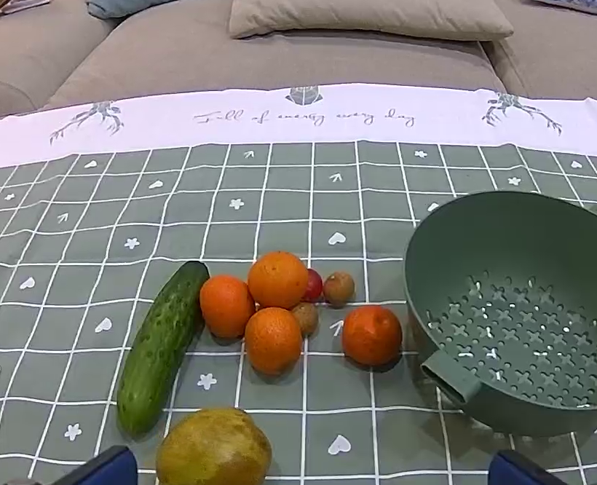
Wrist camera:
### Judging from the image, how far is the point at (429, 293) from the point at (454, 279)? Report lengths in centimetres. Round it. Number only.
3

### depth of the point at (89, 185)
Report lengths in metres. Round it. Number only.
0.58

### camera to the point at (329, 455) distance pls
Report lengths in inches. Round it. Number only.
13

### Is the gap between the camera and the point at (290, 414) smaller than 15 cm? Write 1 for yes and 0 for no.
0

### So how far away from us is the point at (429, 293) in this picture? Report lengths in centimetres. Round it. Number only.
40

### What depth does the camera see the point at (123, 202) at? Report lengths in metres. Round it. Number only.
0.55

